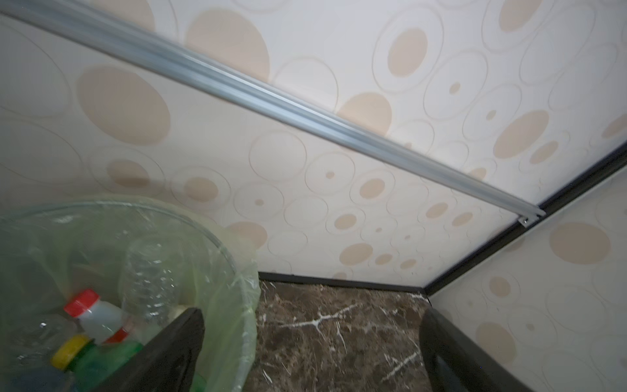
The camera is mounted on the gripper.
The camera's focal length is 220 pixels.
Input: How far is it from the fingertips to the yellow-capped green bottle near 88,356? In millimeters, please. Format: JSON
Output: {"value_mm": 334}
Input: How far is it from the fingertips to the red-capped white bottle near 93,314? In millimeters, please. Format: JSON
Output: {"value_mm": 358}
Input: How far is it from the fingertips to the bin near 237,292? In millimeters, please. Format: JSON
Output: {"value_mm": 176}
